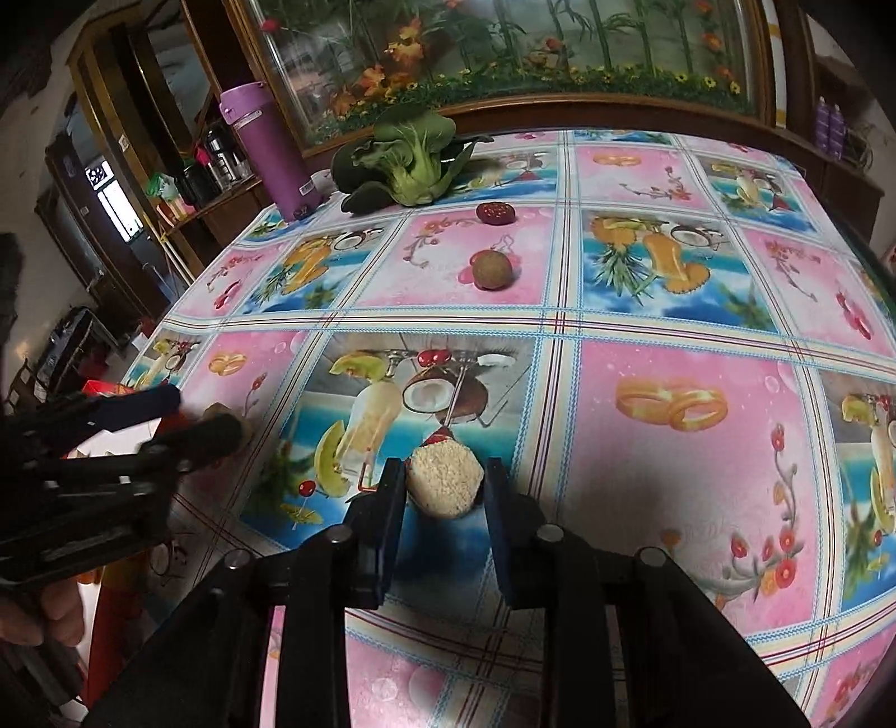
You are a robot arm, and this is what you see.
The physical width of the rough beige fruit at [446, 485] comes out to 2.9 centimeters.
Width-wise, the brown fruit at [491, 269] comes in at 2.4 centimeters.
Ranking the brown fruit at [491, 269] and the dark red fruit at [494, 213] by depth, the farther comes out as the dark red fruit.
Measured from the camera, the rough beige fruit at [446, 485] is 11.3 centimeters away.
